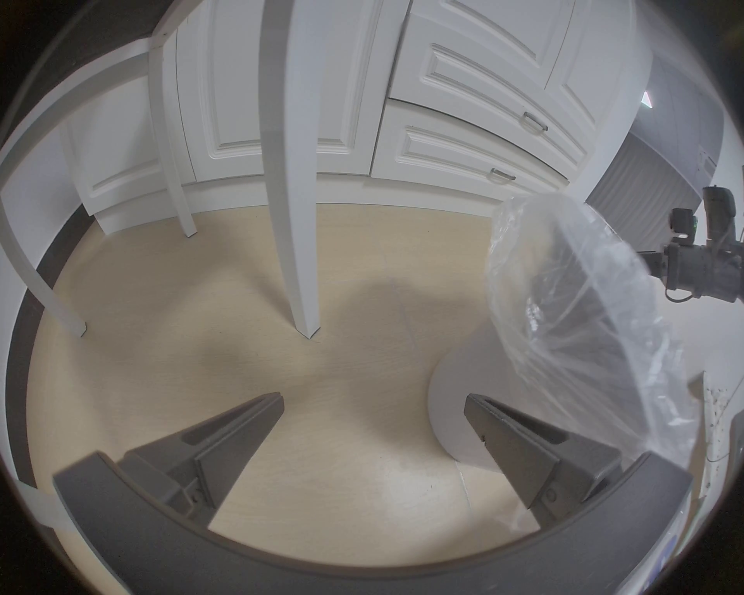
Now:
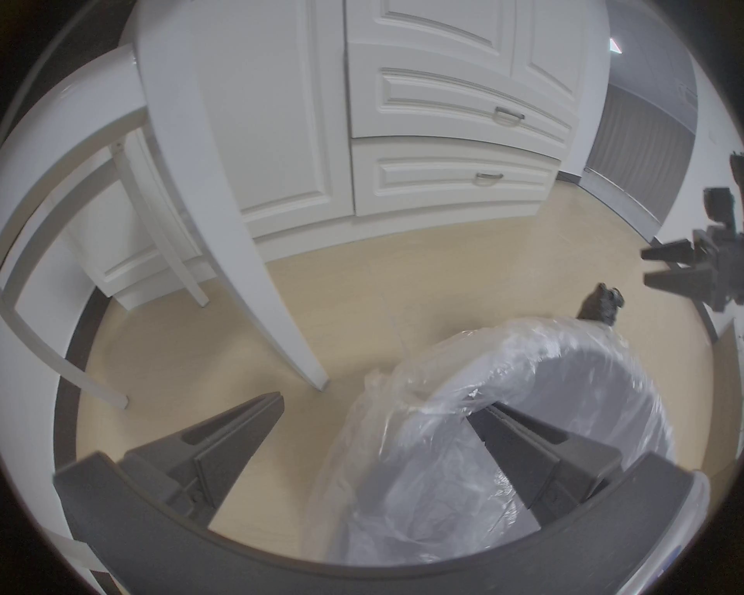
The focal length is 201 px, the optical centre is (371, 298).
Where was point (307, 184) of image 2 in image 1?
[332, 131]
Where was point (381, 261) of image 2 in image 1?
[386, 226]
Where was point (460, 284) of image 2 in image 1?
[460, 265]
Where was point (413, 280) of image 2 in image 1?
[416, 250]
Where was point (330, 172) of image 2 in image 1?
[358, 125]
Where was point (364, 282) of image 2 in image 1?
[367, 241]
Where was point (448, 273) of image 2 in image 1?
[450, 252]
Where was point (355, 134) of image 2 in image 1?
[392, 94]
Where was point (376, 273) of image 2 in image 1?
[380, 236]
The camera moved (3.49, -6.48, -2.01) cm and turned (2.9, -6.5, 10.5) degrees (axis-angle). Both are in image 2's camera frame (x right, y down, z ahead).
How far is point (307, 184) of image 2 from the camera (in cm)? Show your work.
Same point in image 1: (332, 131)
Lens distortion: too large to triangulate
Depth ≈ 37.5 cm
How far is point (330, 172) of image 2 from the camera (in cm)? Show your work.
Same point in image 1: (358, 125)
Lens distortion: too large to triangulate
Depth ≈ 37.2 cm
